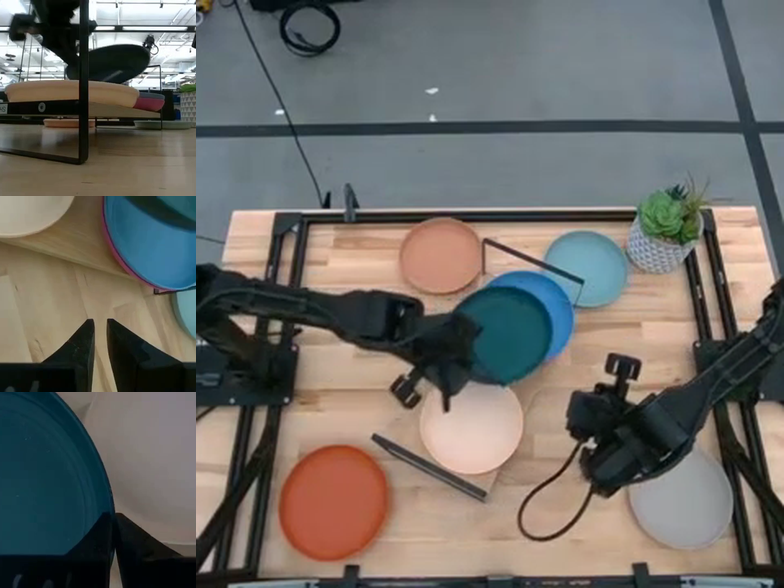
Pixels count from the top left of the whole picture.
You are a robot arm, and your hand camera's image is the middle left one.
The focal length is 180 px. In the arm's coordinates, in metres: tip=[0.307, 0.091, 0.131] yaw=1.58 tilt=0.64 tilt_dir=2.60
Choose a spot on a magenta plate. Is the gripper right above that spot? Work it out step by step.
Magenta plate: at (131, 272)
Where the gripper would land: (55, 325)
Error right in the picture ≈ 0.081 m
Error up in the picture ≈ 0.066 m
Picture right, in the arm's axes = (cos(yaw), sin(yaw)) = (cos(1.58), sin(1.58)) = (-0.009, 1.000)
Picture up, in the arm's axes = (-sin(yaw), cos(yaw)) = (-1.000, -0.009)
Move = error right × picture right + error up × picture up = 0.081 × (-0.009, 1.000) + 0.066 × (-1.000, -0.009) = (-0.067, 0.080) m
Goal = tip + move = (0.307, 0.091) + (-0.067, 0.080) = (0.240, 0.171) m
Distance to move = √((-0.067)² + 0.080²) = 0.104 m
Lined up (within 0.02 m)? 0.104 ≥ 0.02, so no
